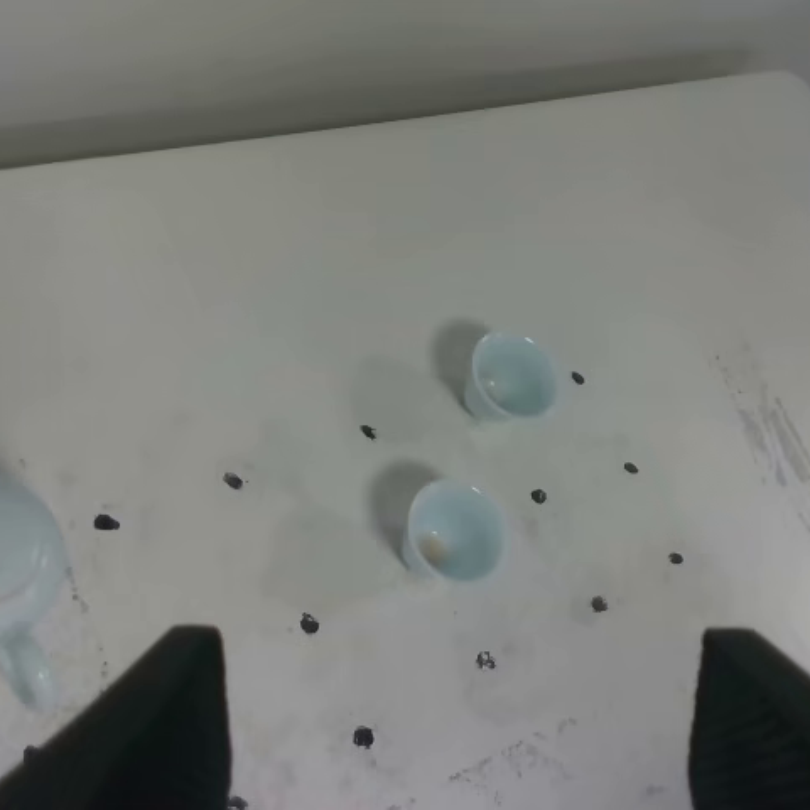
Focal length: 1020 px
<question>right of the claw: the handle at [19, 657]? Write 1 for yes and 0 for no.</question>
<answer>0</answer>
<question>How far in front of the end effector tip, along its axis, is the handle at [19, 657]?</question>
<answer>270 mm.</answer>
